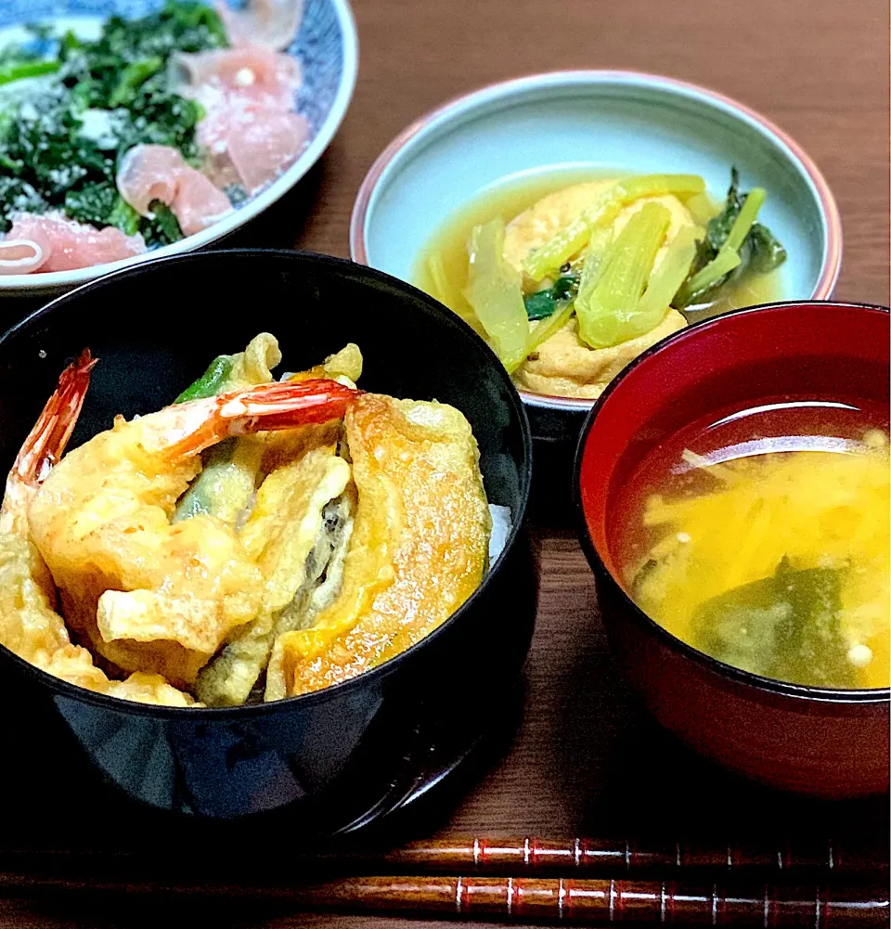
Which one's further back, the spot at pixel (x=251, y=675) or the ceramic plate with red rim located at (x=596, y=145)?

The ceramic plate with red rim located at (x=596, y=145)

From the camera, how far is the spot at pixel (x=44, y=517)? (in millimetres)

Roughly 363 mm

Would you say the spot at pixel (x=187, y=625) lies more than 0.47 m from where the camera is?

No

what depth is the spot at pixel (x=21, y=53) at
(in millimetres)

Roughly 581 mm

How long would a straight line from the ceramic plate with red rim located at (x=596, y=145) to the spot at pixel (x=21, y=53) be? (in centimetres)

Roughly 20.8 cm

